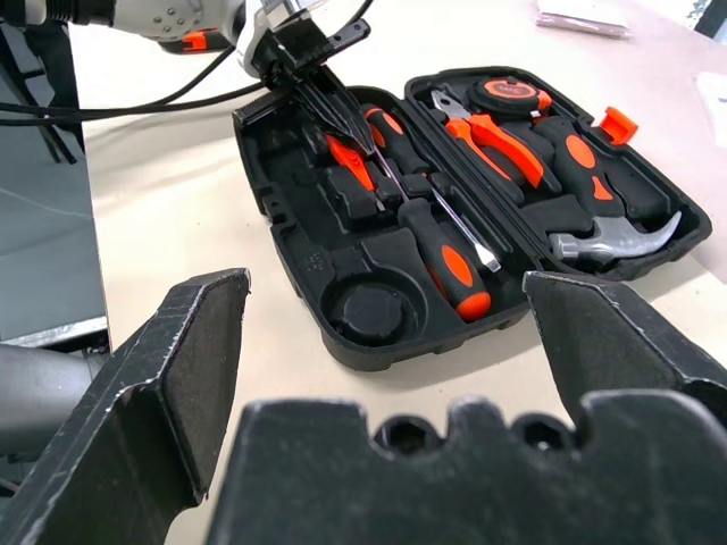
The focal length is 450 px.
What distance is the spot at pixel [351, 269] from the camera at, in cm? Depth: 26.6 cm.
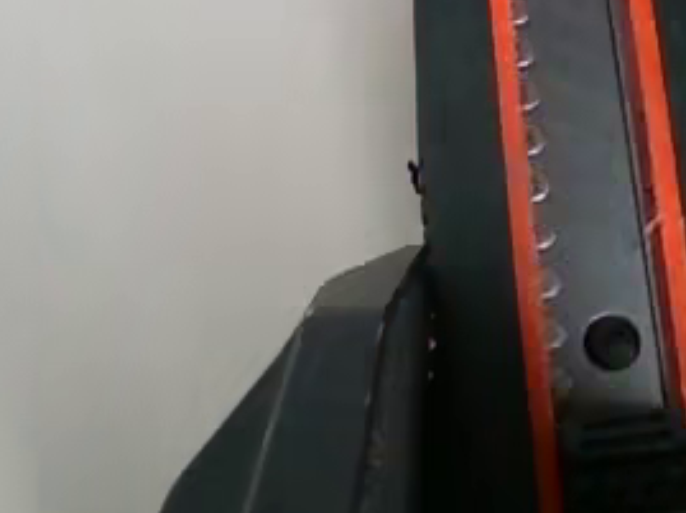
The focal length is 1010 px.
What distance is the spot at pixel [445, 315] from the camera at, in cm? Depth: 8.9 cm.
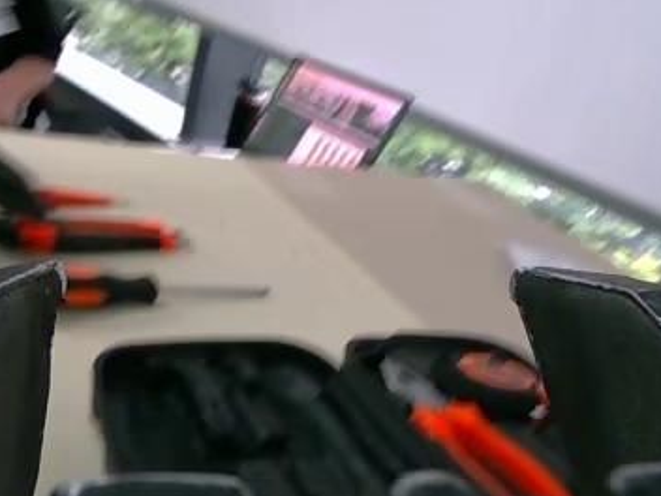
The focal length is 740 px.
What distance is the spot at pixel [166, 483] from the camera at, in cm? Depth: 4.9 cm.
